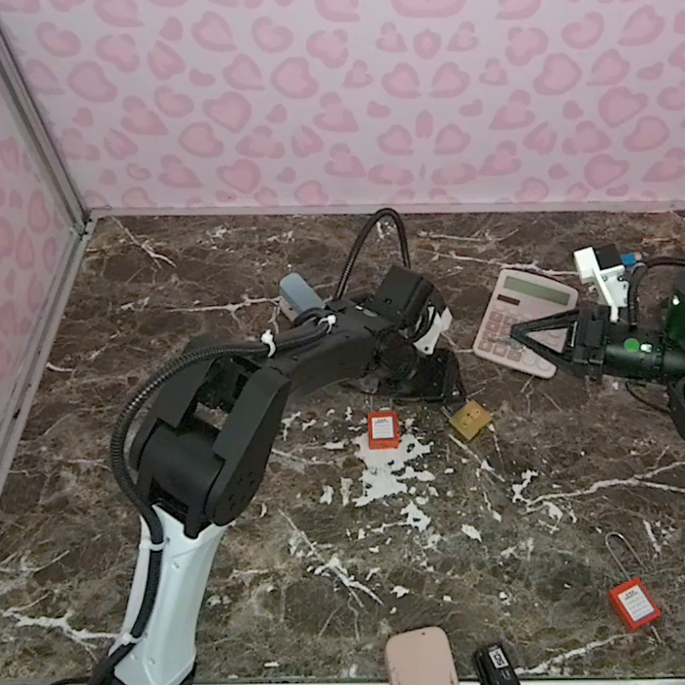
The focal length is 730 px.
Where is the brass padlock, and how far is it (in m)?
(470, 419), 0.968 m
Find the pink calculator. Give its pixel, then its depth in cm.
(519, 297), 108.0 cm
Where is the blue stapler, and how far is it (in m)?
(298, 296), 1.044 m
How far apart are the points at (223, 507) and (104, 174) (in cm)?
80.7
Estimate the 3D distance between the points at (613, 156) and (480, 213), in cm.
23.5
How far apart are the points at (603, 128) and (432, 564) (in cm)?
70.5
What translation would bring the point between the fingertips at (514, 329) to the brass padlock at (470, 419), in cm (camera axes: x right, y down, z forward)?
-2.9, 13.2, 16.5
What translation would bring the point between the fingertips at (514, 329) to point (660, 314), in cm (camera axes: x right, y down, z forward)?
13.7, -2.1, -6.3
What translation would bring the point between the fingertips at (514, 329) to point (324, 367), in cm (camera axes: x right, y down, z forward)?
-20.0, 2.6, -12.2
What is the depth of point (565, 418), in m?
0.98
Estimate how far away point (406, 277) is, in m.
0.83
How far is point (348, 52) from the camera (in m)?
1.04
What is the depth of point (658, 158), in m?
1.20
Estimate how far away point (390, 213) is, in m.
0.89
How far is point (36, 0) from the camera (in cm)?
97.5
